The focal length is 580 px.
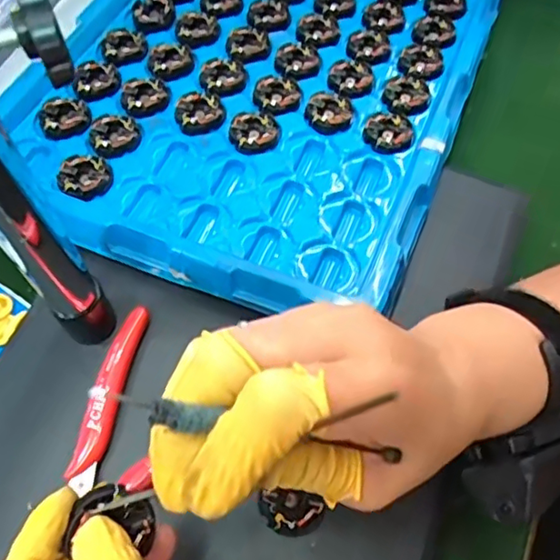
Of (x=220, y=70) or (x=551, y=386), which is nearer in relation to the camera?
(x=551, y=386)

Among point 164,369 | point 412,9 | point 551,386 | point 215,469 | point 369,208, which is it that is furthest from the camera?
point 412,9

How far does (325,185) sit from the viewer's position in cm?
35.5

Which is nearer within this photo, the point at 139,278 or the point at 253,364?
the point at 253,364

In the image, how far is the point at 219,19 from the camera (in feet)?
1.42

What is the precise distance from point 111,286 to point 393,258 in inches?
6.26

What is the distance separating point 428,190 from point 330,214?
60 millimetres

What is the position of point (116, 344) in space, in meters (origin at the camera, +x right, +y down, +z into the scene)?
(-0.088, 0.034, 0.310)

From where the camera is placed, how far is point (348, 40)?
0.43 m

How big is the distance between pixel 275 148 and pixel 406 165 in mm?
84

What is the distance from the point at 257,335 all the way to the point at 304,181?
0.21 metres

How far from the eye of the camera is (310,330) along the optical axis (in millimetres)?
175

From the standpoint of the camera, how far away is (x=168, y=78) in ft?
1.31

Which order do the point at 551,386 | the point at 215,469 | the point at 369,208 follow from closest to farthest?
the point at 215,469 → the point at 551,386 → the point at 369,208

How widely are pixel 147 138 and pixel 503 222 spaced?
25.8 centimetres

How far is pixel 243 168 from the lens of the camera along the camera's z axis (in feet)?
1.19

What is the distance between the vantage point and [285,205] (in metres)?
0.35

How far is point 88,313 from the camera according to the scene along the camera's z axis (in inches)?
11.86

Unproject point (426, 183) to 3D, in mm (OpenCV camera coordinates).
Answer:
(86, -57, 340)

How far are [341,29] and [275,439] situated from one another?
14.52 inches

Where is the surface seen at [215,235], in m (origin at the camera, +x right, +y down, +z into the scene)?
(-0.037, -0.026, 0.338)

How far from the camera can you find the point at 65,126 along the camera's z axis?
372 mm
